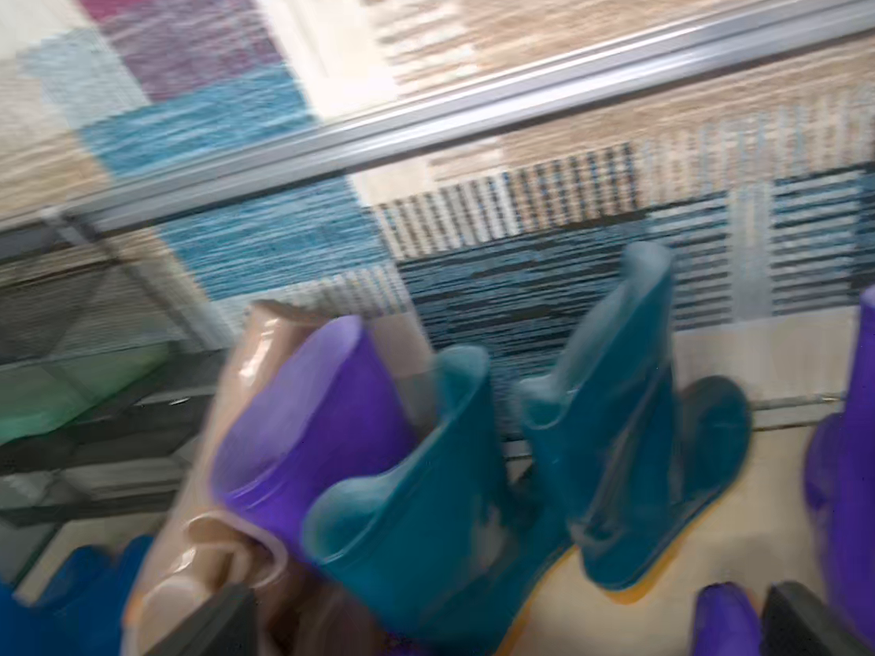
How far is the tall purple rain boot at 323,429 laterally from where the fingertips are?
left 13.9 cm
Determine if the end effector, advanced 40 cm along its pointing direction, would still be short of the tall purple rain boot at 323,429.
no
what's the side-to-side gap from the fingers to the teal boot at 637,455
right 9.6 cm
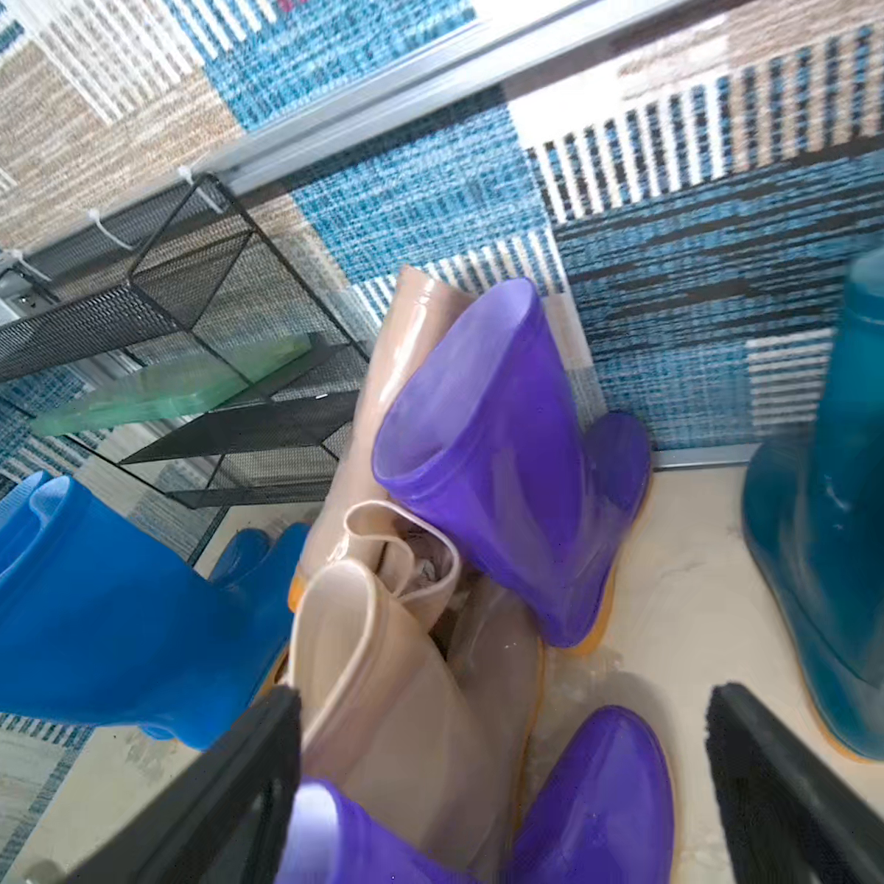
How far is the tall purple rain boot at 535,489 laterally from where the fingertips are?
right 1.8 cm
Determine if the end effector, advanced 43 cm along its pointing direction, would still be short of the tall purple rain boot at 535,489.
no
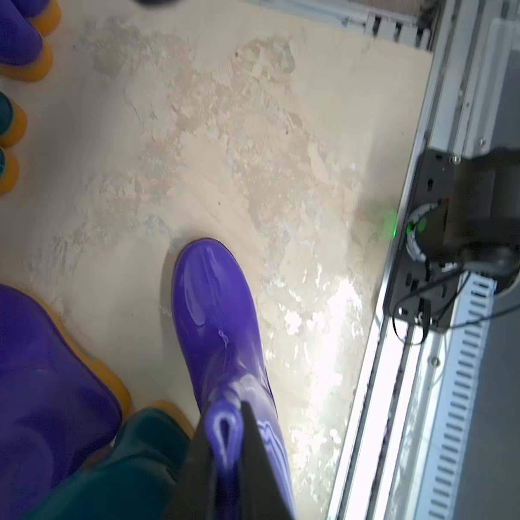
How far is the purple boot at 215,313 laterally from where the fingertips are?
left 1.6 cm
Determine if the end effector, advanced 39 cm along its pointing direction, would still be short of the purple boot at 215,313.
no
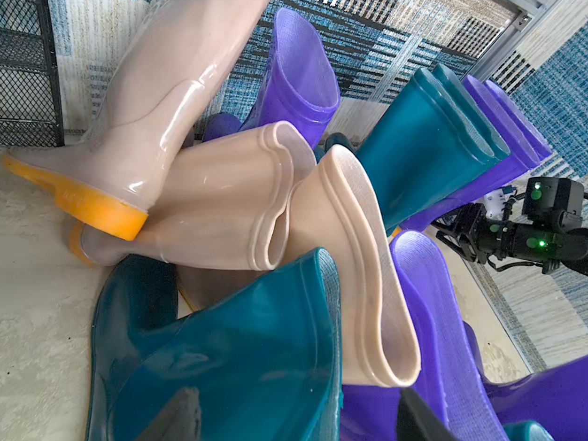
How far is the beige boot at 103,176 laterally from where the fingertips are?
left 17.0 cm
